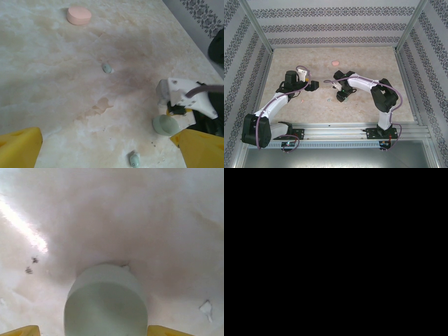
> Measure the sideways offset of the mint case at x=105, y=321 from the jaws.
0.2 inches right
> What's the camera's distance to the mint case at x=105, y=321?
3.5 inches
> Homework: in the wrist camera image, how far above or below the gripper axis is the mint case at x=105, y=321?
0.4 inches up
